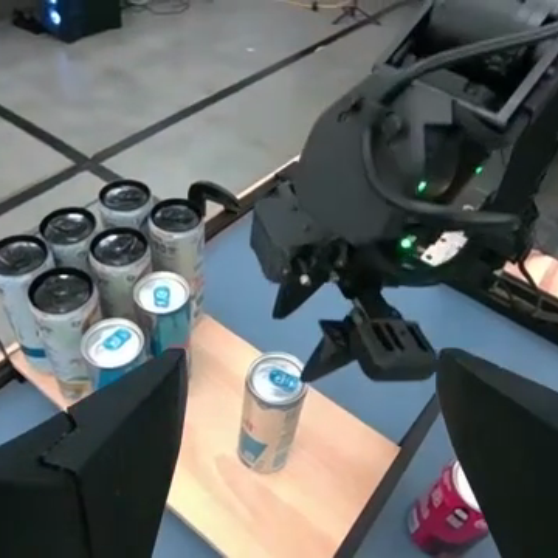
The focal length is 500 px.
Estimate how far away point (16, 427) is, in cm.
55.7
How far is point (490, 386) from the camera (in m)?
0.085
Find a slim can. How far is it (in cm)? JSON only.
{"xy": [115, 354], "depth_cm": 42.5}
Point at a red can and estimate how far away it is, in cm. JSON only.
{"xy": [445, 521], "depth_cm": 44.9}
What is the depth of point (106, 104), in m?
2.848
